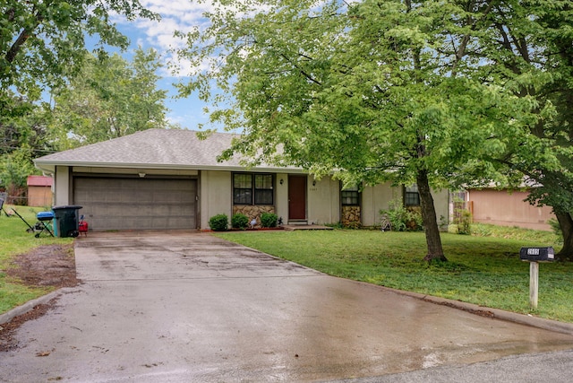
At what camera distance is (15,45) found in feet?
23.3

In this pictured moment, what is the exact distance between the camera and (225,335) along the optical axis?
503 cm

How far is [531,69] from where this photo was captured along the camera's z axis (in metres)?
9.39

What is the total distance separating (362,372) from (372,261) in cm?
731

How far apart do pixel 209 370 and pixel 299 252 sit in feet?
27.1

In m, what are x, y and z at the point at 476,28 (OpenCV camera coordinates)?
(4.25, -3.64, 9.87)

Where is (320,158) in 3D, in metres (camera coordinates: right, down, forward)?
(0.72, -0.71, 9.46)

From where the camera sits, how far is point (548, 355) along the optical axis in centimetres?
466

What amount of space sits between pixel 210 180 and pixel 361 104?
34.3 feet

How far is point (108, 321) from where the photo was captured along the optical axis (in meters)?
5.40

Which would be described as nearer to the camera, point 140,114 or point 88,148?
point 88,148

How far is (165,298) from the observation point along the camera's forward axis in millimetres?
6684

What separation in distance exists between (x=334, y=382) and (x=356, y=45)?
739 centimetres

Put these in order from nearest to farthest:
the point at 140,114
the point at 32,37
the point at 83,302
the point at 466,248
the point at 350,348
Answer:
the point at 350,348, the point at 83,302, the point at 32,37, the point at 466,248, the point at 140,114

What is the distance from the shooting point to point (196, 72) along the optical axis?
33.5 feet

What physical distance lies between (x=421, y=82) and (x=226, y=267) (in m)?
5.69

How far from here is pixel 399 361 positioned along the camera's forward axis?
4363mm

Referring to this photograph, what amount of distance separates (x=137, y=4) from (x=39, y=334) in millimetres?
6242

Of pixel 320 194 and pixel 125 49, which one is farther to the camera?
pixel 320 194

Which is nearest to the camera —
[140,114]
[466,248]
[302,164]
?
[302,164]

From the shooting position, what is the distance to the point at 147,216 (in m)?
17.8

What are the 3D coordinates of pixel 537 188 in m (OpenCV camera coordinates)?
(5.91, -0.06, 10.39)

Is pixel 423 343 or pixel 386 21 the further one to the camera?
pixel 386 21
